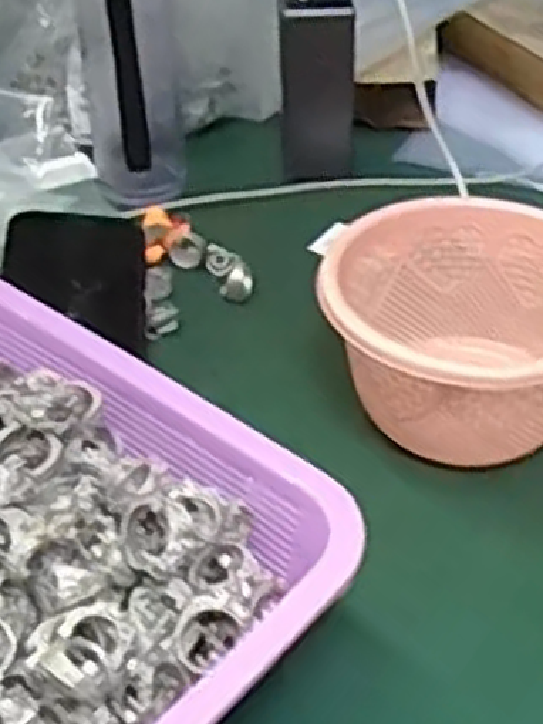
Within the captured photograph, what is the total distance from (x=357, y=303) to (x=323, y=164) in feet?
0.726

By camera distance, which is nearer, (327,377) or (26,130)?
(327,377)

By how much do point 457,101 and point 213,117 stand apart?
195mm

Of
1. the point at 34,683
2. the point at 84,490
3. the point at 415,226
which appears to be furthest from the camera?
the point at 415,226

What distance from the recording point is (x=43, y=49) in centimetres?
83.8

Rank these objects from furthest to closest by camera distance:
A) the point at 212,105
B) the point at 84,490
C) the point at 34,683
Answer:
the point at 212,105 → the point at 84,490 → the point at 34,683

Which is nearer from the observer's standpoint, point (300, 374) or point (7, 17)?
point (300, 374)

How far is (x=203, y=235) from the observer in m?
0.739

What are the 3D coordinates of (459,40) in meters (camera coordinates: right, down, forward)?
(0.156, -0.266, 0.902)

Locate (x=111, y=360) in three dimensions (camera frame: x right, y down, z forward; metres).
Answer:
(-0.075, -0.001, 0.532)

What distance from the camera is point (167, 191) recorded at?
772 millimetres

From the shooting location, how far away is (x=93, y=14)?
692 millimetres

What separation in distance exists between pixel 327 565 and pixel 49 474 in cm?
12.9

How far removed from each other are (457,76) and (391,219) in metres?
0.361

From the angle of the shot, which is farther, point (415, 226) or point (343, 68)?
point (343, 68)

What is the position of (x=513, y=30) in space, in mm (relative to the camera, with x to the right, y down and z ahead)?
(206, -281, 920)

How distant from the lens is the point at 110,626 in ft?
1.321

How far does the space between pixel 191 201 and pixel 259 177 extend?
0.082 m

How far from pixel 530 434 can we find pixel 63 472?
0.748 feet

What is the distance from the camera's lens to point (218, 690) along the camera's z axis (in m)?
0.369

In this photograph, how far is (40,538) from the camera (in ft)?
1.418

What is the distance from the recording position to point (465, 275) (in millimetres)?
616

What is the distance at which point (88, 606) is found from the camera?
15.97 inches
